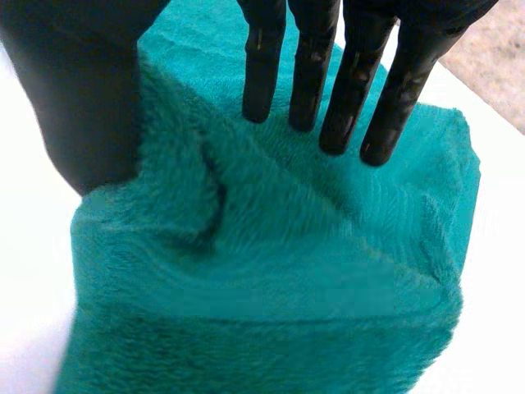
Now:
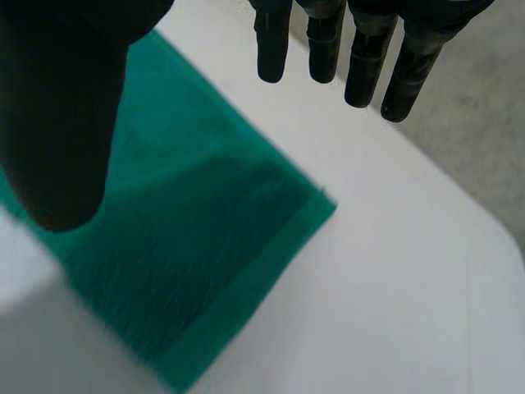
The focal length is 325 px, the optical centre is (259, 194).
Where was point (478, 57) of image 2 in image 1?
out of view
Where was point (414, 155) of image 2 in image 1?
out of view
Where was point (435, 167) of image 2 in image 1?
out of view
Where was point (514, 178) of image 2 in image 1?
out of view
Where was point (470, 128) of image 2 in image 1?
out of view
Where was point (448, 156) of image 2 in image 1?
out of view
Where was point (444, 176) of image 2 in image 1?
out of view
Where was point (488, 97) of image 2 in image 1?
out of view
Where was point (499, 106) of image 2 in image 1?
out of view
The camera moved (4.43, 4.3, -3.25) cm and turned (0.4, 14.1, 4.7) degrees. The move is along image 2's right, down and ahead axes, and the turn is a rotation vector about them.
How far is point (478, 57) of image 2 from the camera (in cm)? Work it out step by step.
Match in image 1: out of view, so can't triangulate
Depth ~ 49.9 cm
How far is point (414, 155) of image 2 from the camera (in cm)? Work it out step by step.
Match in image 1: out of view, so can't triangulate
Depth ~ 55.8 cm
